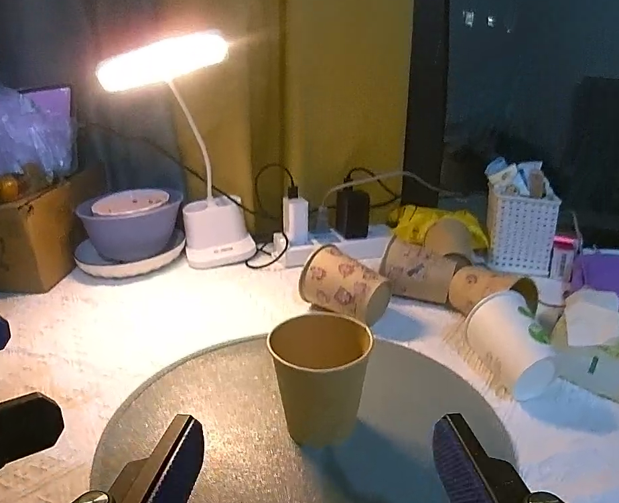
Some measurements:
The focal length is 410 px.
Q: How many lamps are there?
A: There is one lamp.
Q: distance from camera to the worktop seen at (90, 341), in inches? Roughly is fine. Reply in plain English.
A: It's 16 in away.
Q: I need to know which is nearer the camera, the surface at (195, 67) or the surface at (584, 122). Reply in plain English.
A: Pretty sure it's the surface at (195, 67).
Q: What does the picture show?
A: A plain brown paper cup stands on a round grey surface between gripper jaws, with a lit desk lamp, a power strip, bowls and several tipped-over cups on the table behind it.
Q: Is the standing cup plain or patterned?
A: The standing cup is plain, with no printed pattern.
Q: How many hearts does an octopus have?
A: An octopus has three hearts.
